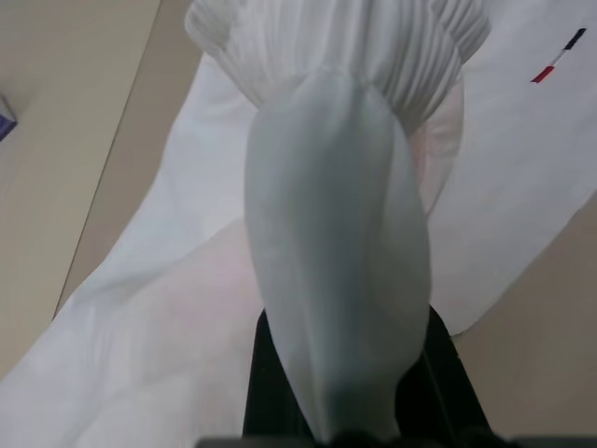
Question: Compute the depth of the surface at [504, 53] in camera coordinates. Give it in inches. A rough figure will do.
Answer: 7 in.

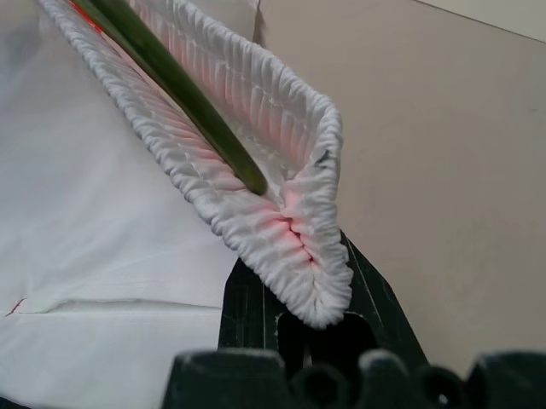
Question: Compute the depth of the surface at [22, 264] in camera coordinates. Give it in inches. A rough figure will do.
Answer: 6 in.

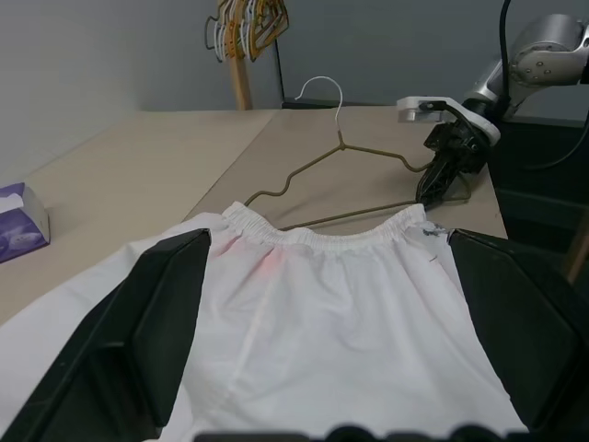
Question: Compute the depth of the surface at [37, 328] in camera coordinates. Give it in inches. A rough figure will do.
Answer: 11 in.

